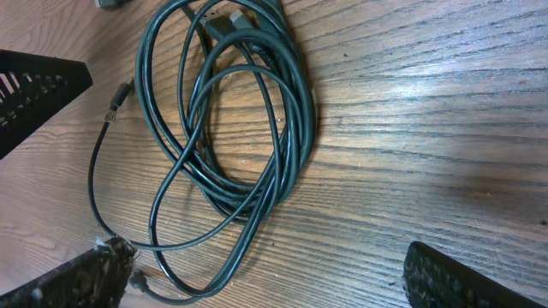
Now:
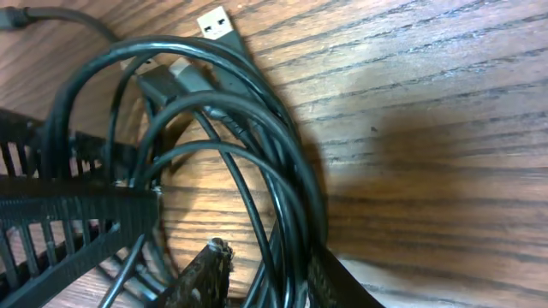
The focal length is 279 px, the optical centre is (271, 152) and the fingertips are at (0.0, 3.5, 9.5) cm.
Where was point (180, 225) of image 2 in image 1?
[220, 135]
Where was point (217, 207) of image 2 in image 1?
[244, 119]
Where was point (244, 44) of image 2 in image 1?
[279, 2]
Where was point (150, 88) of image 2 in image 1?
[213, 30]
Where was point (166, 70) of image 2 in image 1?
[227, 18]
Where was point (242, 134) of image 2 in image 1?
[270, 63]
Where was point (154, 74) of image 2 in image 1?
[217, 21]
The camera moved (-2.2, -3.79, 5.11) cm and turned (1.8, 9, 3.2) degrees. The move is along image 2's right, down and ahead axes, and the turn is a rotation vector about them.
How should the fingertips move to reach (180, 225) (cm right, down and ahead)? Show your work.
Match in image 1: (220, 135)
Lens distortion: small
Without the rotation = (220, 135) rotated by (-1.8, -9, -3.2) degrees = (172, 148)
Disparity in y = 148 - 225 = -77 px
Pixels from centre = 148 - 152 = -4 px
Depth = (focal length * move down - pixels from centre * move ahead) / disparity = (279 * (-3.79) - (-4) * 5.11) / (-77) = (-1057.41 - (-20.44)) / (-77) = -1036.97 / (-77) = 13.5 cm
Right of the camera = (x - centre x) * depth / focal length = (180 - 271) * 13.5 / 279 = -4.4 cm
Down from the camera = (y - centre y) * depth / focal length = (225 - 152) * 13.5 / 279 = 3.5 cm
From the fingertips = (right, down, depth) - fingertips = (-4.4, 3.5, 13.5) - (0.0, 3.5, 9.5) = (-4.4, 0.0, 4.0) cm
Between the fingers? no
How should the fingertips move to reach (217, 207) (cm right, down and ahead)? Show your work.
Match in image 1: (244, 119)
Lens distortion: small
Without the rotation = (244, 119) rotated by (-1.8, -9, -3.2) degrees = (197, 130)
Disparity in y = 130 - 207 = -77 px
Pixels from centre = 130 - 152 = -22 px
Depth = (focal length * move down - pixels from centre * move ahead) / disparity = (279 * (-3.79) - (-22) * 5.11) / (-77) = (-1057.41 - (-112.42)) / (-77) = -944.99 / (-77) = 12.3 cm
Right of the camera = (x - centre x) * depth / focal length = (217 - 271) * 12.3 / 279 = -2.4 cm
Down from the camera = (y - centre y) * depth / focal length = (207 - 152) * 12.3 / 279 = 2.4 cm
From the fingertips = (right, down, depth) - fingertips = (-2.4, 2.4, 12.3) - (0.0, 3.5, 9.5) = (-2.4, -1.1, 2.8) cm
Between the fingers? no
